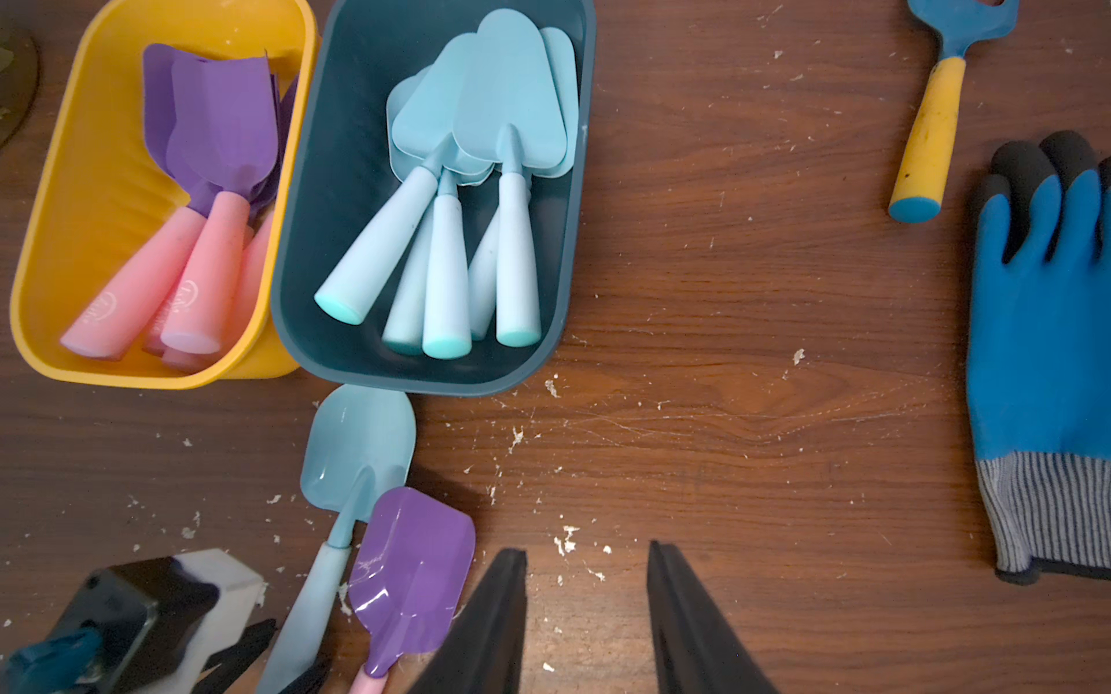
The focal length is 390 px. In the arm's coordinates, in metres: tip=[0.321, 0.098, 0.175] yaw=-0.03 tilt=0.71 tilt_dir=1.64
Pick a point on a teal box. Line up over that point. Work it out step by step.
Teal box: at (325, 180)
Spot straight below the gripper: (598, 500)
Error right in the picture ≈ -0.159 m
Error up in the picture ≈ 0.171 m
Picture right, in the arm's axes = (cos(yaw), sin(yaw)) = (cos(-0.03), sin(-0.03)) = (1.000, -0.030)
Picture up, in the arm's axes = (-sin(yaw), cos(yaw)) = (0.030, 1.000)
Move = error right * picture right + error up * picture up = -0.159 * (1.000, -0.030) + 0.171 * (0.030, 1.000) = (-0.154, 0.176) m
Target = tip + move = (0.321, 0.098) + (-0.154, 0.176) = (0.167, 0.274) m
Distance to move = sqrt((-0.154)^2 + 0.176^2) = 0.234 m
Already lined up (within 0.02 m)? 0.234 >= 0.02, so no
